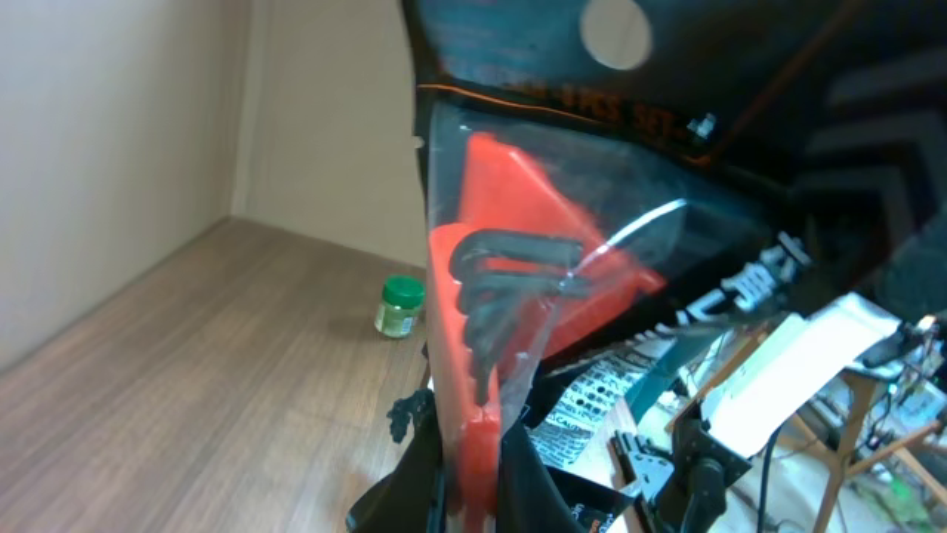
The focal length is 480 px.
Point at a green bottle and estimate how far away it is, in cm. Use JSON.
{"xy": [403, 293], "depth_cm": 74.0}
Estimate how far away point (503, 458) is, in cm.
7.4
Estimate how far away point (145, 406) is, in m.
0.51
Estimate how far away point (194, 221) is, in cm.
82.2
